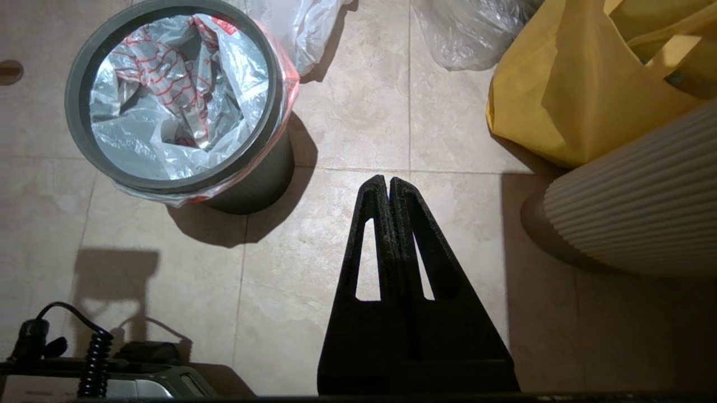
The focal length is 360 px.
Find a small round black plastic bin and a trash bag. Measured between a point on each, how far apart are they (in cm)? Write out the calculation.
Small round black plastic bin: at (257, 191), depth ~ 57.0 cm
Trash bag: at (471, 28), depth ~ 68.6 cm
Difference across the image ~ 49.0 cm
Depth difference = 68.6 - 57.0 = 11.6 cm
Total distance = sqrt(difference across the image**2 + depth difference**2) = sqrt(49.0**2 + 11.6**2) = 50.4 cm
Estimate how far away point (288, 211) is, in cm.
67.8
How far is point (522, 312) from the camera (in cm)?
63.2
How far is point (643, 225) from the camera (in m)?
0.401
